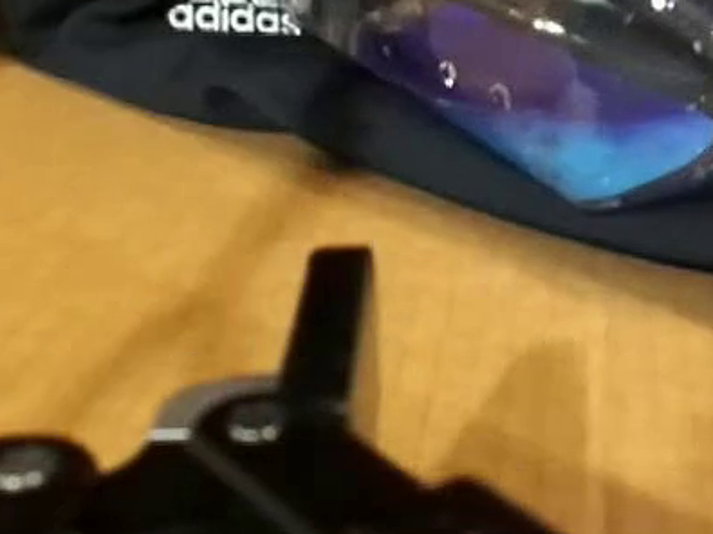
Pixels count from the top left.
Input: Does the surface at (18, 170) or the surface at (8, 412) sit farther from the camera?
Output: surface at (18, 170)
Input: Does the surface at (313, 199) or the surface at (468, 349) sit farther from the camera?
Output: surface at (313, 199)
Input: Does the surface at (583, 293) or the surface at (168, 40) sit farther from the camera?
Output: surface at (168, 40)
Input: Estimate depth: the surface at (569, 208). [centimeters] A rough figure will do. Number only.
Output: 28
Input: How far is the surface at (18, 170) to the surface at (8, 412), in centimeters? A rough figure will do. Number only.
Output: 9
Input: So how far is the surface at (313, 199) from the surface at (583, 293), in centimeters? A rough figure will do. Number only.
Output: 7
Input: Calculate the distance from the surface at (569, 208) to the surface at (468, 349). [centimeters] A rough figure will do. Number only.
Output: 5
